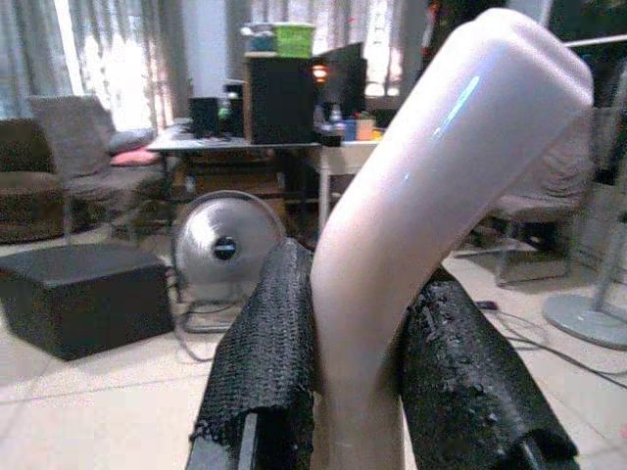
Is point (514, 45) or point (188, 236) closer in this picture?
point (514, 45)

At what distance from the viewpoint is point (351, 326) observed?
0.233ft

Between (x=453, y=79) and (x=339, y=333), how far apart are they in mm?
48

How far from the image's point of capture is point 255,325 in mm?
64

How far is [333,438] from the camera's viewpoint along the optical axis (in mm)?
83

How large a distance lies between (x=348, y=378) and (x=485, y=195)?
4.1 centimetres

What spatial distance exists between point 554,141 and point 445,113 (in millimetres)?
19

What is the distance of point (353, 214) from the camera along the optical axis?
70 mm

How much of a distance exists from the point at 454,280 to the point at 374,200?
25mm

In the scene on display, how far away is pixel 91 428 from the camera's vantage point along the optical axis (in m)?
1.030

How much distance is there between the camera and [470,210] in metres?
0.066

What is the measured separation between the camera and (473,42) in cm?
6.5

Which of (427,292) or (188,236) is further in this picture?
(188,236)

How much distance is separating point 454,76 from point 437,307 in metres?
0.039

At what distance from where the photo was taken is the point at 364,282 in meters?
0.068

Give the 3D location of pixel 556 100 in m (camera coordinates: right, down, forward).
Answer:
(0.038, -0.021, 0.063)

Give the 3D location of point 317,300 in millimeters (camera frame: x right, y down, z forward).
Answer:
(0, 13, 74)

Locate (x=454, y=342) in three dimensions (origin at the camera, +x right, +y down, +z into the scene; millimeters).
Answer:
(22, 18, 63)

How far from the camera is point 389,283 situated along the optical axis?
68 millimetres

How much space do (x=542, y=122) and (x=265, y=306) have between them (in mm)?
54
